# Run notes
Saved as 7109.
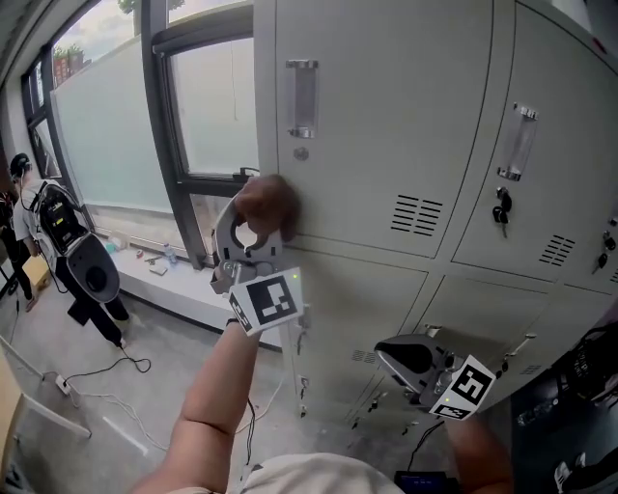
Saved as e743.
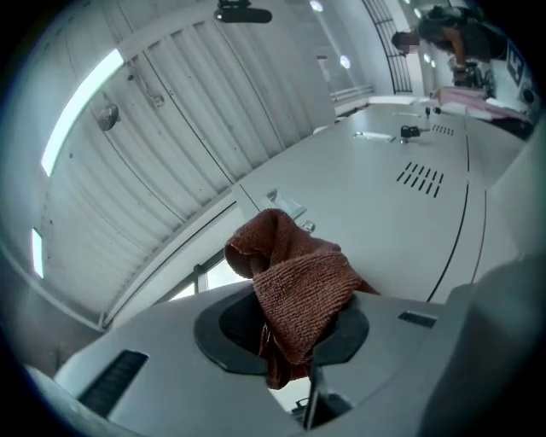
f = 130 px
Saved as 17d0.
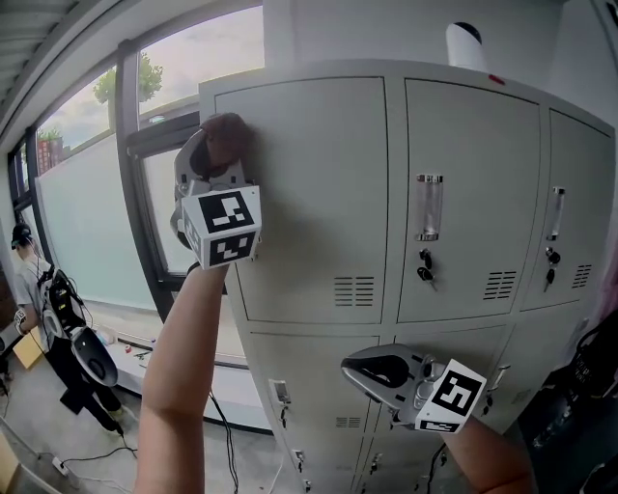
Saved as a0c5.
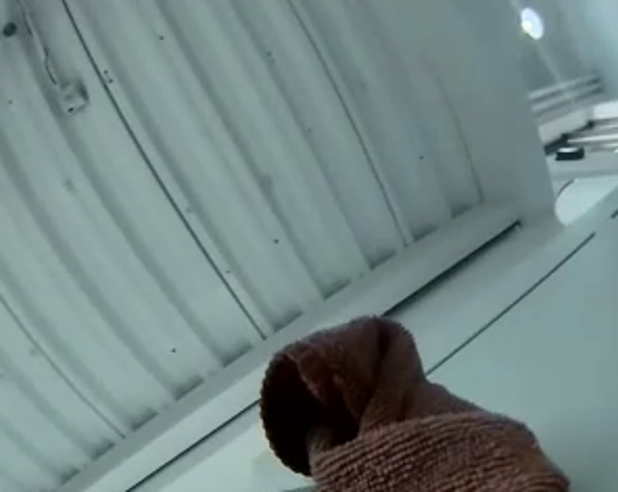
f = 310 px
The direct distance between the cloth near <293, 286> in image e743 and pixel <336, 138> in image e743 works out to 15.1 in.
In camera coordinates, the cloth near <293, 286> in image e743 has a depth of 2.7 in.
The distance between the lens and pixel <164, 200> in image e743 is 43.1 in.
